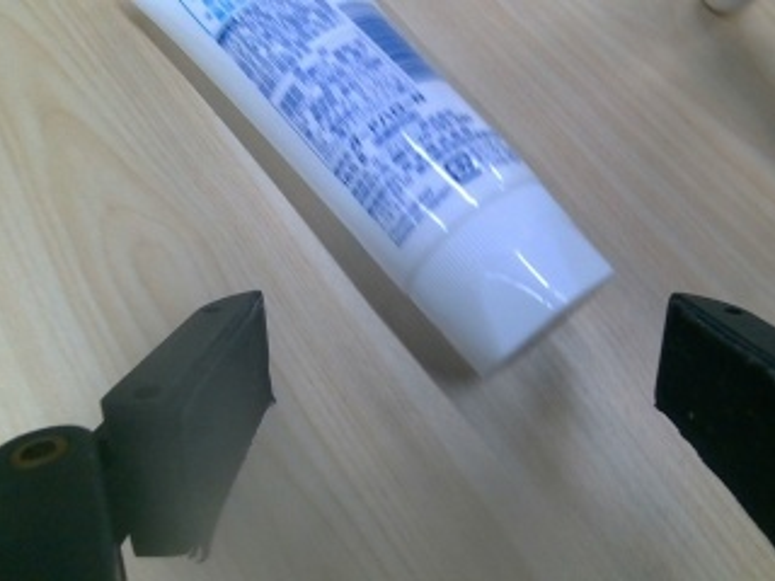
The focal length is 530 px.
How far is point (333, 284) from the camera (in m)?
0.140
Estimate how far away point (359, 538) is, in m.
0.124
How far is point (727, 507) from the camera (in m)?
0.129
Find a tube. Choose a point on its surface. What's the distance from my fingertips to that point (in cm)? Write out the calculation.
Where the fingertips would meet: at (457, 320), depth ≈ 11.2 cm
Tube: at (415, 173), depth ≈ 10.6 cm
Ahead = object depth − fingertip depth = 10.6 − 11.2 = -0.6 cm
Right of the fingertips ≈ -0.9 cm
Down from the fingertips ≈ -3.0 cm
Distance = √(ahead² + right² + down²) = √((-0.6)² + (-0.9)² + (-3.0)²) = 3.2 cm
